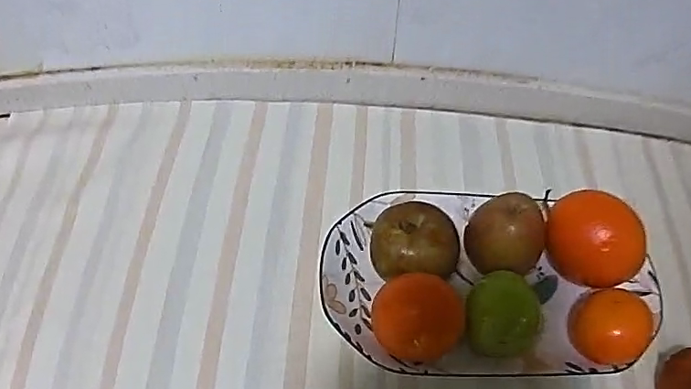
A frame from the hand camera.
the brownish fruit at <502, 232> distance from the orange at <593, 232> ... 7 cm
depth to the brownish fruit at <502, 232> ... 40 cm
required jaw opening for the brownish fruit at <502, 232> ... 6 cm
